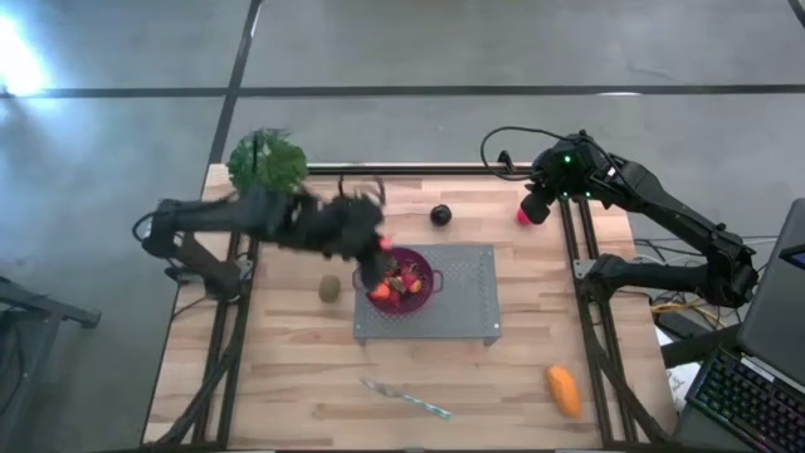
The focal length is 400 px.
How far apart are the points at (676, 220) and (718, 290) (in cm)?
14.1
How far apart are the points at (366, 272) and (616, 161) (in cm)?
49.9
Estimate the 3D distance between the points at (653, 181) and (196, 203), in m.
0.74
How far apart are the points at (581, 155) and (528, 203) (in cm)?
14.8
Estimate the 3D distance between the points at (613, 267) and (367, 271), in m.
0.58
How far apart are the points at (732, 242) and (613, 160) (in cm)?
22.5
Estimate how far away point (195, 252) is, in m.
0.76
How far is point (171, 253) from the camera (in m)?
0.68
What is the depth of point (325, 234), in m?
0.55
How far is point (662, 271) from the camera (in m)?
0.80
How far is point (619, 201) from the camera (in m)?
0.69
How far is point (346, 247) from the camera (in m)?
0.64
